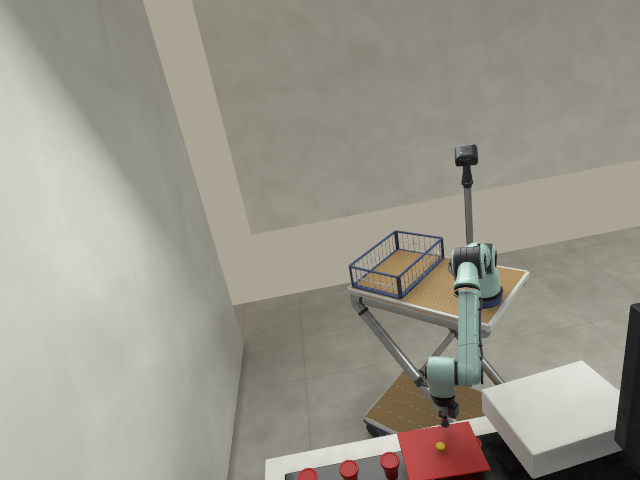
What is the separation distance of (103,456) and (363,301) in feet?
3.97

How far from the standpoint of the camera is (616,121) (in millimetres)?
5563

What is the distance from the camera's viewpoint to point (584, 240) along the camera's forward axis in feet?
13.54

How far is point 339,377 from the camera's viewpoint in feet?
9.88

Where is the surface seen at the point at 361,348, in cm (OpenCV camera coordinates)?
(30.3, 79.3, 325.4)

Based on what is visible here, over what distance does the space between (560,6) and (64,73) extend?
539.9 cm

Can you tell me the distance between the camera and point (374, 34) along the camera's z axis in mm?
4948

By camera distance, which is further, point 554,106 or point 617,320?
point 554,106

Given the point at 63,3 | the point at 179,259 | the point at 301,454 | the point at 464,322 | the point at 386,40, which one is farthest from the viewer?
the point at 386,40

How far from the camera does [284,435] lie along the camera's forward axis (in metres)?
2.64

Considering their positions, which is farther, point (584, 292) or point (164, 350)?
point (584, 292)

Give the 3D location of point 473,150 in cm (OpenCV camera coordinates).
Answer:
(64.3, -37.5, 186.5)

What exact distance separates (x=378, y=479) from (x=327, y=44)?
464.2cm

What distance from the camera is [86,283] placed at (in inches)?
54.25

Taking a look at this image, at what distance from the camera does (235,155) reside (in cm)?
533.3

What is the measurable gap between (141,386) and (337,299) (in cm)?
245.2

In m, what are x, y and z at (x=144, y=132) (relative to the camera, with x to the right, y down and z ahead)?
(-0.858, -0.525, 2.177)

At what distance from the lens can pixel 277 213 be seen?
5658mm

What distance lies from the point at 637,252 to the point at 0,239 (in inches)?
173.46

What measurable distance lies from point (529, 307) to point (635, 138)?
3.82 m

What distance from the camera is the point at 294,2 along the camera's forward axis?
4.76 meters

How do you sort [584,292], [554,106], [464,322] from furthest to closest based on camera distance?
[554,106]
[584,292]
[464,322]

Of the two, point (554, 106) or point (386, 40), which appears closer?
point (386, 40)
